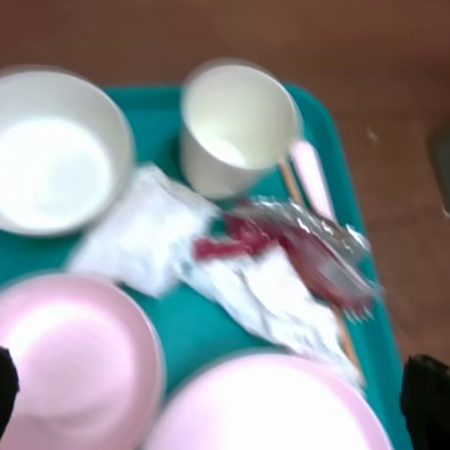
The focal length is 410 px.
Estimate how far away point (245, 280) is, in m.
0.296
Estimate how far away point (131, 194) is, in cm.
28.7
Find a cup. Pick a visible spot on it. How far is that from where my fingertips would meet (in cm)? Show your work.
Where the fingertips would meet: at (205, 369), depth ≈ 9.5 cm
Cup: at (240, 130), depth ≈ 31.5 cm
Ahead = object depth − fingertip depth = 31.5 − 9.5 = 22.0 cm
Right of the fingertips ≈ 2.5 cm
Down from the fingertips ≈ -10.8 cm
Straight-line distance = √(ahead² + right² + down²) = √(22.0² + 2.5² + (-10.8)²) = 24.6 cm
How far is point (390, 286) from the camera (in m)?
0.350
